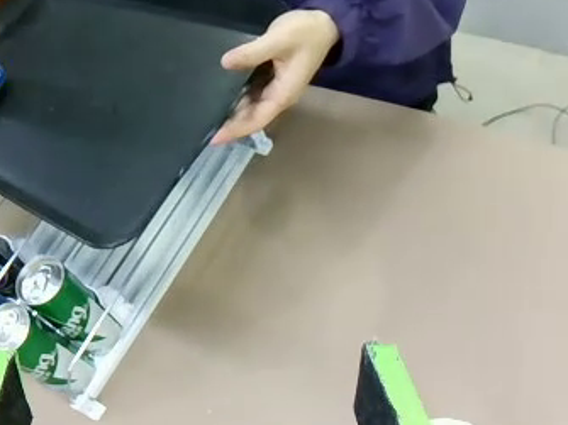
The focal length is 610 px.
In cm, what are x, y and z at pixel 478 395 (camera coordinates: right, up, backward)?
(18.2, -16.8, -53.6)

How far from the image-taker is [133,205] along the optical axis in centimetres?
50.8

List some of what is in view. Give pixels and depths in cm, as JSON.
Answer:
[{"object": "table", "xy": [424, 254], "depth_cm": 62.3}]

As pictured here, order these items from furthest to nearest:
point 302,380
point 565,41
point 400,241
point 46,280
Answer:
point 565,41 > point 400,241 > point 302,380 > point 46,280

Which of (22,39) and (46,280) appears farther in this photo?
(22,39)

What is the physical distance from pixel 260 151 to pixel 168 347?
0.256 m

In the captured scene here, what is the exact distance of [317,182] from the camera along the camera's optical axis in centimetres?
69.7

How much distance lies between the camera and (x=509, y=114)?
1.757 m

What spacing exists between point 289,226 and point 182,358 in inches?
7.18

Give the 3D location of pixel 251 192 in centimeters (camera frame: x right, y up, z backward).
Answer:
(-3.7, 2.3, -71.3)

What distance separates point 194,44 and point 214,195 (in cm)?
19.3

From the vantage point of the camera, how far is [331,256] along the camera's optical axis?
64.6cm

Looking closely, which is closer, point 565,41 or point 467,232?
point 467,232

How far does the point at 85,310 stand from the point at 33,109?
22.0 cm

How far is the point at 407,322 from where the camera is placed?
1.933 feet

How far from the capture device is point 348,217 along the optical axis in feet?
2.181

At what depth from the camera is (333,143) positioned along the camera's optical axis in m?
0.721

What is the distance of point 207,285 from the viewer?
2.168 ft
